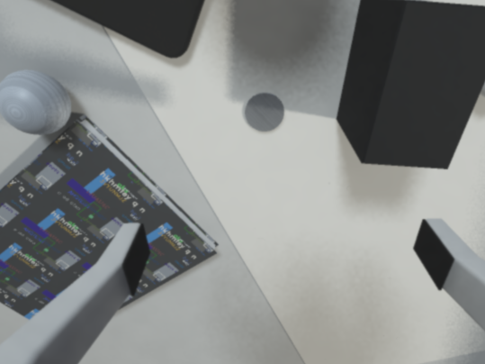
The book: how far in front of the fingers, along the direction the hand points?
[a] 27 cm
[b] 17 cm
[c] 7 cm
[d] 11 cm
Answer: [d] 11 cm
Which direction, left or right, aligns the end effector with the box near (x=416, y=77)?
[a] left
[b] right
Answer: [b] right
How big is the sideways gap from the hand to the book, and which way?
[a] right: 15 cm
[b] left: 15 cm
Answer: [b] left: 15 cm
